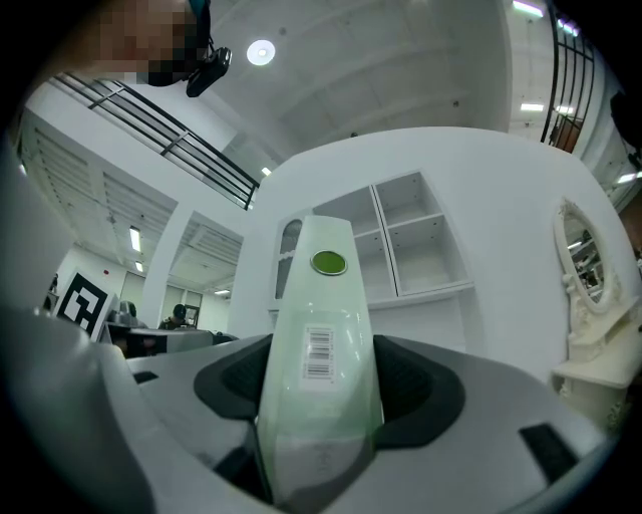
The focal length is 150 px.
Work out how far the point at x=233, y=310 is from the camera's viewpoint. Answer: 1.570 m, roughly.
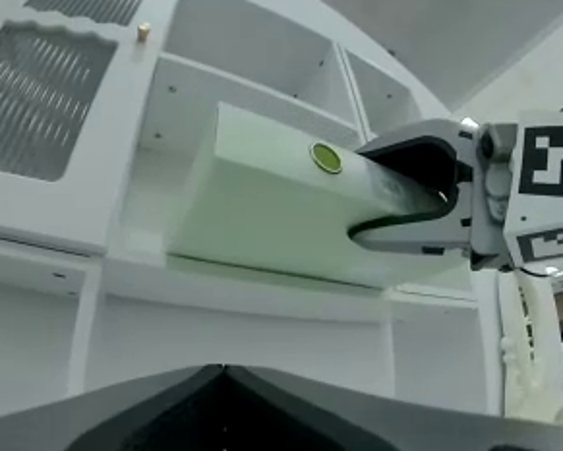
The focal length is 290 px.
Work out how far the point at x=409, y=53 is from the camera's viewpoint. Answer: 4.950 m, roughly.
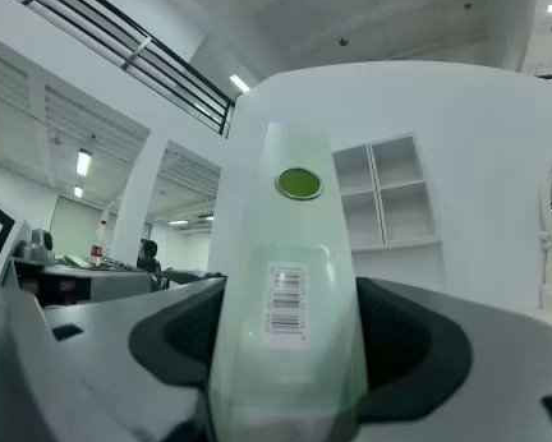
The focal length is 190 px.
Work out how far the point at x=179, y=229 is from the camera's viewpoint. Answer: 6.359 m, roughly.
